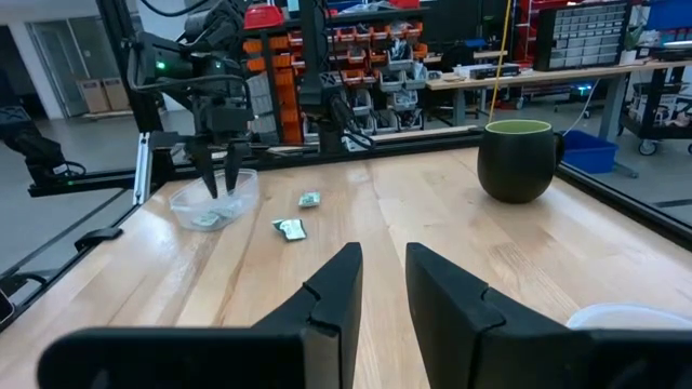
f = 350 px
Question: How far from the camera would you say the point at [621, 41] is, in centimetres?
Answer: 248.8 centimetres

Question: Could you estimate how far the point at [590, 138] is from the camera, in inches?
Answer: 111.8 inches

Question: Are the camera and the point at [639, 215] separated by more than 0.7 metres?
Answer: Nope

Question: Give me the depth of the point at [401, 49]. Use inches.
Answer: 88.6 inches

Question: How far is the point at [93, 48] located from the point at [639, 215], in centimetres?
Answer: 645.7 centimetres

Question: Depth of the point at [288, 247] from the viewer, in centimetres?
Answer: 45.1 centimetres

